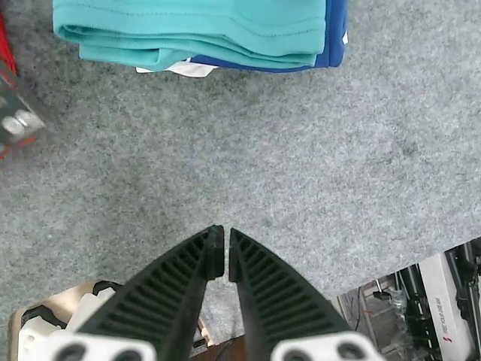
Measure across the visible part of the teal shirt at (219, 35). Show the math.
Actual size ≈ 14.0 cm
Opposite edges: (58, 35), (324, 35)
Apparent size = 324 - 58 = 266 px
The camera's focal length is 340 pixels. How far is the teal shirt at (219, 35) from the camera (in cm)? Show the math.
Distance from the camera = focal length · actual size / apparent size = 340 · 14.0 / 266 = 17.9 cm
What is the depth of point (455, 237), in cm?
30.4
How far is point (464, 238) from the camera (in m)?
0.305
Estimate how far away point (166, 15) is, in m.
0.176
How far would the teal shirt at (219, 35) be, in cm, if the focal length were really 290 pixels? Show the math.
Distance from the camera = focal length · actual size / apparent size = 290 · 14.0 / 266 = 15.3 cm
